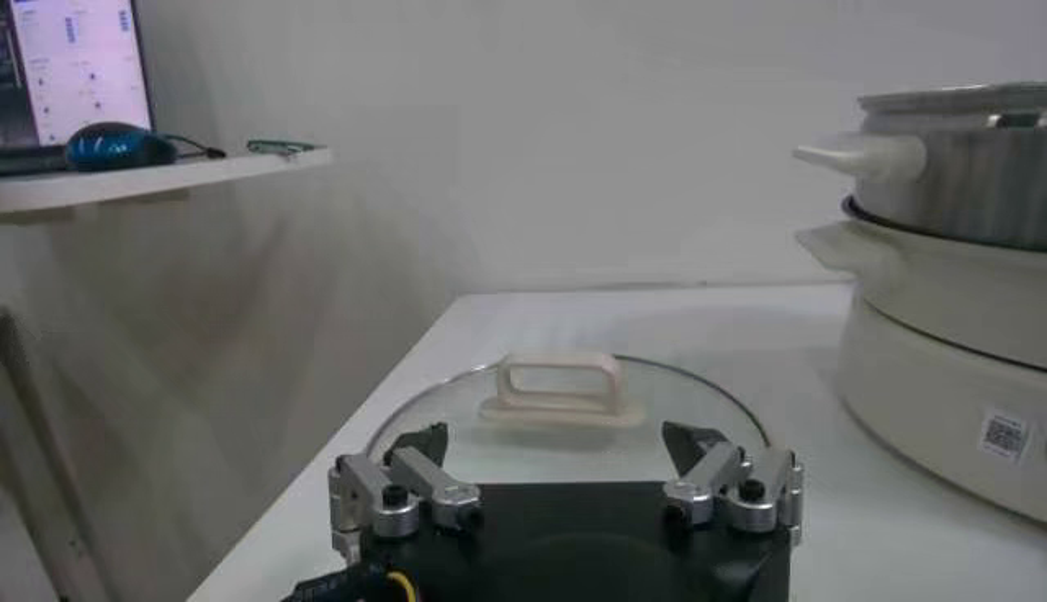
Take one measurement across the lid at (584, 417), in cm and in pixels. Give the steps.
Real size: about 28.5 cm
Edge pixels: (391, 417), (754, 417)
Size in pixels = 754 - 391 = 363 px
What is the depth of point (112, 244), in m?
0.820
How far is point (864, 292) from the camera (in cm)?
34.3
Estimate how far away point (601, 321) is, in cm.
61.5
